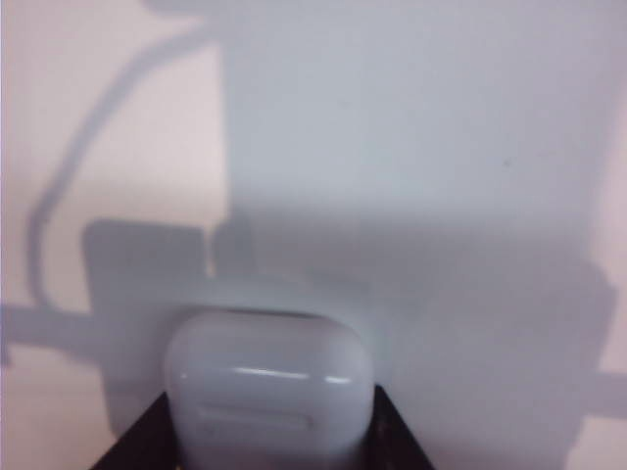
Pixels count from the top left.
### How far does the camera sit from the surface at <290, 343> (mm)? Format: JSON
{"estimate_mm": 84}

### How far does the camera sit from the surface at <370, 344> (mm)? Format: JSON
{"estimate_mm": 99}

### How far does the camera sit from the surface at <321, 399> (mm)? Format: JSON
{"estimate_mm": 82}

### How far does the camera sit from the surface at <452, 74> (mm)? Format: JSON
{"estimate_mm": 79}

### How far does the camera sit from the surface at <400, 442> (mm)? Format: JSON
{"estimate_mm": 81}

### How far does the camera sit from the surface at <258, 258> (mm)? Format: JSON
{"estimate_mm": 96}

